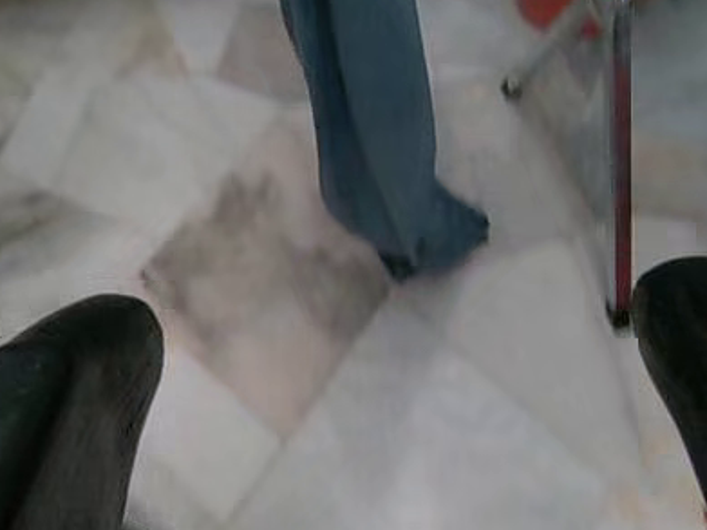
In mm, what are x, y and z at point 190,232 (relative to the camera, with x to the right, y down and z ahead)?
(-212, -42, 931)

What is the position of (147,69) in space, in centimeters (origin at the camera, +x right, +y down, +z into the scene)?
(-31.6, -29.9, 110.3)

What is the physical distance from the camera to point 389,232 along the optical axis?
0.70 m

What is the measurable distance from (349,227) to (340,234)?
0.18m

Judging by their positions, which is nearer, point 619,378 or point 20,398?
point 20,398

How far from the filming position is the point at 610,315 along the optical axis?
821 mm

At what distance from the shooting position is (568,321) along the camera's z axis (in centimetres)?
83.5

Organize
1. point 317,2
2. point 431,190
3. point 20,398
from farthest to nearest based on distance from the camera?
point 431,190, point 317,2, point 20,398

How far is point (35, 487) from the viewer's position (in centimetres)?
5.7

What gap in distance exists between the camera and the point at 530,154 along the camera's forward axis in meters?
0.96

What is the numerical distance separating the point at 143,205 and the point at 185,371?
25.7cm

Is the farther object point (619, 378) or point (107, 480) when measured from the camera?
point (619, 378)

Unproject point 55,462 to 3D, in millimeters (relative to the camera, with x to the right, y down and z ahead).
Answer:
(-26, 17, 61)

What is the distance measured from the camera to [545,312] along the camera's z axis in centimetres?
84.3

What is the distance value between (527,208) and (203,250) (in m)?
0.41

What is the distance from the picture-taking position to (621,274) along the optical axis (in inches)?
31.06

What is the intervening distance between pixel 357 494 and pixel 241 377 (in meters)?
0.19

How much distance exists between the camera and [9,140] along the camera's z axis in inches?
41.06

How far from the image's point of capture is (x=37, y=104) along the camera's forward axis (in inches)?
42.51

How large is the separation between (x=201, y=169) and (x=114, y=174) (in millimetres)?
124

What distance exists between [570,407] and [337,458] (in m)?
0.25

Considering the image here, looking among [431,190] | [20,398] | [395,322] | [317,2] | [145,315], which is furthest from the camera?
[395,322]
